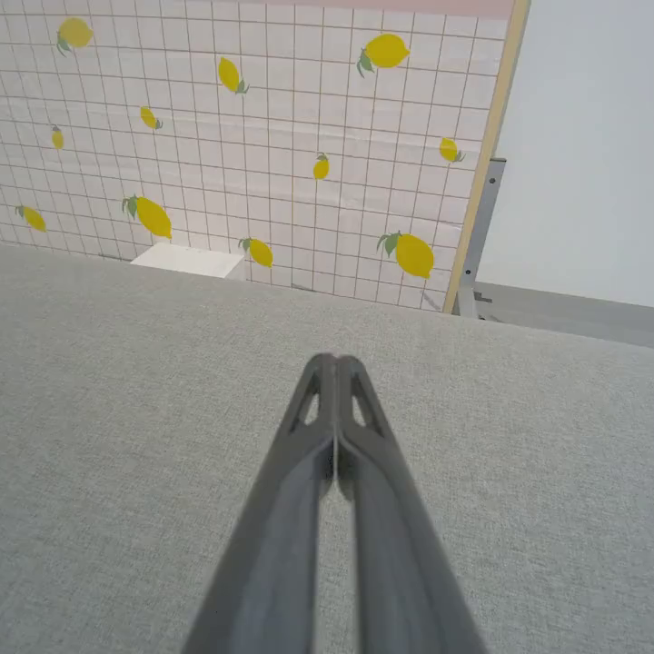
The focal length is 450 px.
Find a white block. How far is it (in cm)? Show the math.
Location: (215, 260)
Opposite edges: (143, 252), (245, 268)
Size in the image = √((245 - 143)² + (268 - 252)²) = 103 px
Physical size ≈ 23.4 cm
Depth = focal length × physical size / size in the image = 450 × 23.4 / 103 = 102.2 cm
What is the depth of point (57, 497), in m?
0.244
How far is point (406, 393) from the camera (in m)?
0.329
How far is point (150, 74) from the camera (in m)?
0.849
